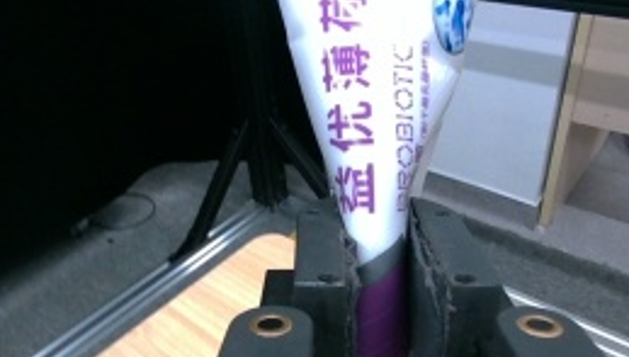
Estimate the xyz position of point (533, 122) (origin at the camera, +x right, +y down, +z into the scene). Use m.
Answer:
(0.543, -0.138, 1.304)

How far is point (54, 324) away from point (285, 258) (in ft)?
3.426

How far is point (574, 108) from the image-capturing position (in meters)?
1.234

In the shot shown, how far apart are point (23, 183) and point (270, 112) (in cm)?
65.3

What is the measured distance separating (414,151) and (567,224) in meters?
1.498

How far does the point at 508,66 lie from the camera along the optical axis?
1.279 meters

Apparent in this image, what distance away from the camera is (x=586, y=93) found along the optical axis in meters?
1.201

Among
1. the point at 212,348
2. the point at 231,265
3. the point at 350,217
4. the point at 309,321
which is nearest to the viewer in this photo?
the point at 309,321

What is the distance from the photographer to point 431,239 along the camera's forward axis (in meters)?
0.087

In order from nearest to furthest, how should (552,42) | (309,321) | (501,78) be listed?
1. (309,321)
2. (552,42)
3. (501,78)

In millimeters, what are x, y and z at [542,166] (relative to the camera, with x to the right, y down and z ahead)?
(585, -31, 1339)

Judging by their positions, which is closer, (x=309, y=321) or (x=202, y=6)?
(x=309, y=321)

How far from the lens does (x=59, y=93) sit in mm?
1336

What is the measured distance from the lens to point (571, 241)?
4.452 ft

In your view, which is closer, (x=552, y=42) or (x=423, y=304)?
(x=423, y=304)

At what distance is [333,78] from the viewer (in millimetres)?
85

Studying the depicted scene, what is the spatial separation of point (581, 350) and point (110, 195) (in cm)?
164.9

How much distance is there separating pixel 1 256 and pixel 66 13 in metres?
0.643

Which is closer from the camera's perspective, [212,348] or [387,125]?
[387,125]

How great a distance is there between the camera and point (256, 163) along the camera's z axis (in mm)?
1492

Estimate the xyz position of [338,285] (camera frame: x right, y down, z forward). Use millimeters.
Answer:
(4, 15, 75)

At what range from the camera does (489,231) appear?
56.71 inches

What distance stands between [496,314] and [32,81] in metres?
1.402
